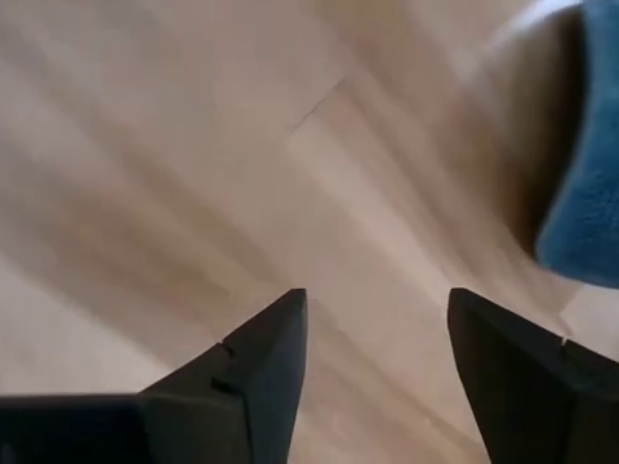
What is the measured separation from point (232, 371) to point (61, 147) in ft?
0.348

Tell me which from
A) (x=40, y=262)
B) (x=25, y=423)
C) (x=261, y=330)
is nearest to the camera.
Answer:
(x=25, y=423)

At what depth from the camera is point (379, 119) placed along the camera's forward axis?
16.6cm

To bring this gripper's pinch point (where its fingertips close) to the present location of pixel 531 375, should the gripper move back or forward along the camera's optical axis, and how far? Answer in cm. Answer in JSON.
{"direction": "back", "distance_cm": 4.2}

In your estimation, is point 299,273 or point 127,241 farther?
point 299,273

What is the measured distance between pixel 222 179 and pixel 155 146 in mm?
24

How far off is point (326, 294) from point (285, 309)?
7.9 cm

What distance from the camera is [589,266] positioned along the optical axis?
0.618ft

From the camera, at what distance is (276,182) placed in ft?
0.514

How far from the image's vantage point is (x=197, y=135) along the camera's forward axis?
0.146 meters

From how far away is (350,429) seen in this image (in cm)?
18.0

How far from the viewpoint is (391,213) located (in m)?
0.173

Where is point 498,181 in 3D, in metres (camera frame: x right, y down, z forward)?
(0.089, -0.024, 0.189)

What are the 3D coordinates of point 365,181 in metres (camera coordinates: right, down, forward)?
(0.023, -0.021, 0.168)

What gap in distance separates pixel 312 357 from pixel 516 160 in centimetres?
13.1

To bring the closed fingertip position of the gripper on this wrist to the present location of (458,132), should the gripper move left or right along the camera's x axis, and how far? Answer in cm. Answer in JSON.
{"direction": "right", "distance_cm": 4.5}

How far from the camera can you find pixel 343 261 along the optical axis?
169mm

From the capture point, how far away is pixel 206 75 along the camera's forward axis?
14.5 centimetres

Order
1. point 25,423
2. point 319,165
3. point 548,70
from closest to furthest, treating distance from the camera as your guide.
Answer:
point 25,423, point 319,165, point 548,70

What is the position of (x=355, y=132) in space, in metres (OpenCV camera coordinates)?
(0.018, -0.039, 0.164)

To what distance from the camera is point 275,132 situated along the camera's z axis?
0.154 m

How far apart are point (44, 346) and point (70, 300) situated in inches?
0.63

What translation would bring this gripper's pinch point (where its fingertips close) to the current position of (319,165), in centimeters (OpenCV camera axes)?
(-1.6, -4.4, 5.3)

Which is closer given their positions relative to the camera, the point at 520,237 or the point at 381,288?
the point at 381,288

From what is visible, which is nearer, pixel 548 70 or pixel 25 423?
pixel 25 423

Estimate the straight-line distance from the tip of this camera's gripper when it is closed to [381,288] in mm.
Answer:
69

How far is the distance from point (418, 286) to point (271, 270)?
0.067 metres
